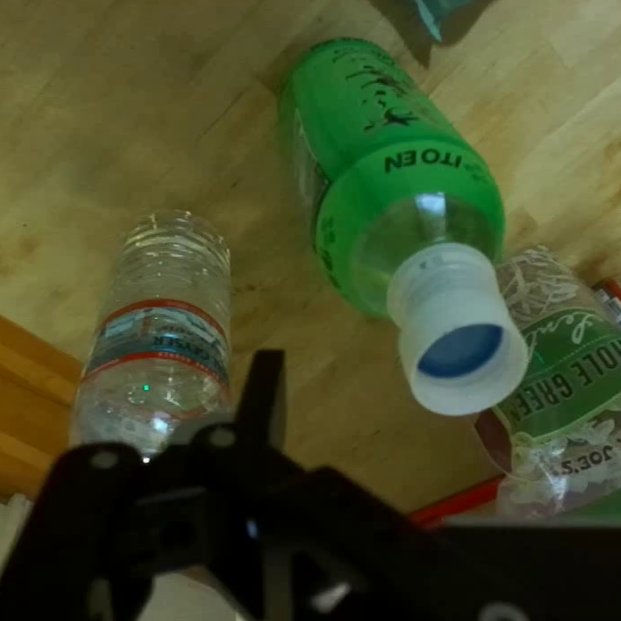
Prompt: What's the minimum gripper opening that fits around the small white cap? Use cm.
Response: 3.1

Prompt: Please tell me how long the small white cap is. Use cm.
Response: 4.6

Prompt: the depth at the small white cap? Use cm.
Response: 17.9

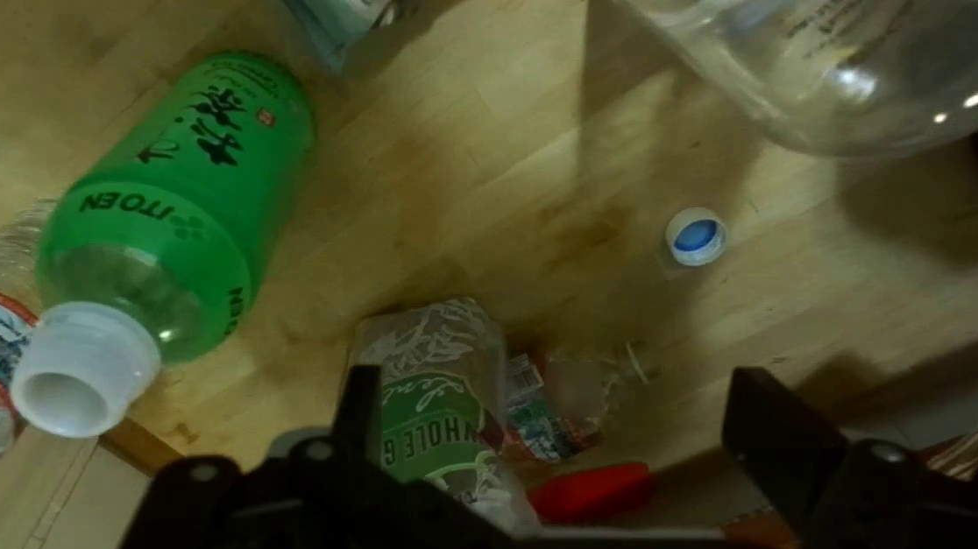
Prompt: What's the minimum gripper opening that fits around the green bottle at (166, 221)? Use cm.
Response: 6.1

Prompt: the depth at the white cap at (88, 366)? Use cm.
Response: 15.7

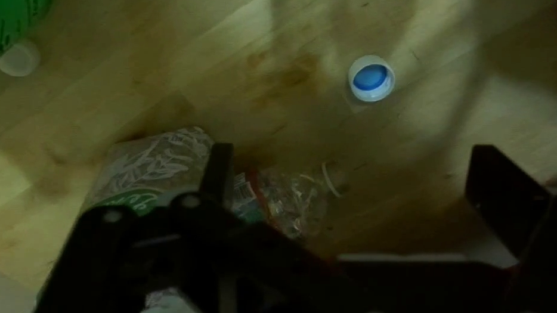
Prompt: What's the minimum gripper opening that fits around the white cap at (370, 73)? Use cm.
Response: 3.1

Prompt: the depth at the white cap at (370, 73)? Use cm.
Response: 31.1

